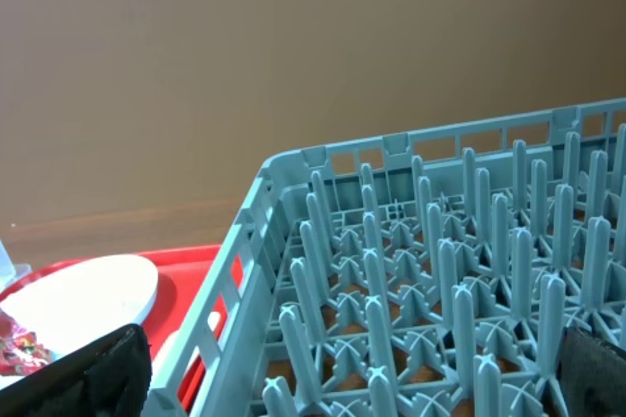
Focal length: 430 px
- jaws-to-red wrapper at (13, 354) translation: left by 11.1 inches / down by 7.8 inches / forward by 7.4 inches
